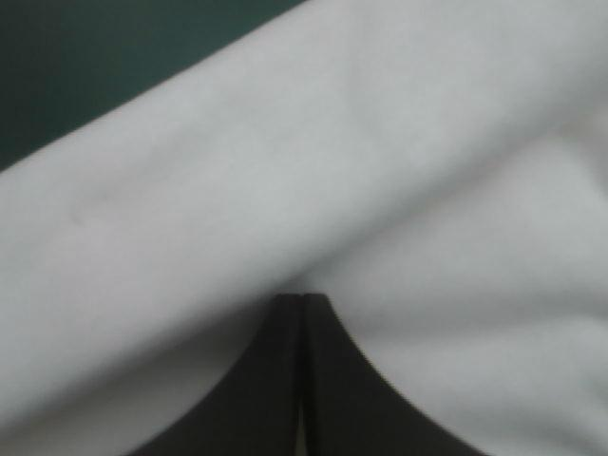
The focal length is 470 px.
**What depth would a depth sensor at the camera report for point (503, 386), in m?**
0.13 m.

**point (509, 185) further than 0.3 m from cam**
Nope.

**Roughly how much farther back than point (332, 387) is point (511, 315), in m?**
0.05 m.

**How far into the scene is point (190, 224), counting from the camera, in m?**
0.11 m.

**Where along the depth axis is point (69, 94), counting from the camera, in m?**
0.13 m.

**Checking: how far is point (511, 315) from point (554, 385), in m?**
0.02 m.

